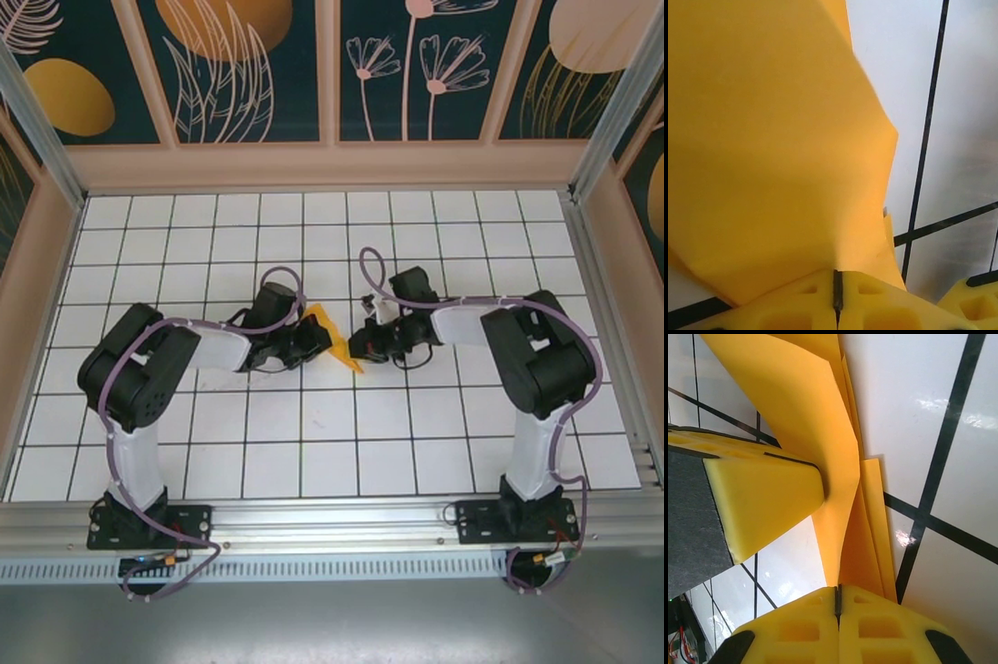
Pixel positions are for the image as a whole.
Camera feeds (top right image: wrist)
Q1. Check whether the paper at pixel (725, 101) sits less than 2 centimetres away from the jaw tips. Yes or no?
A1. no

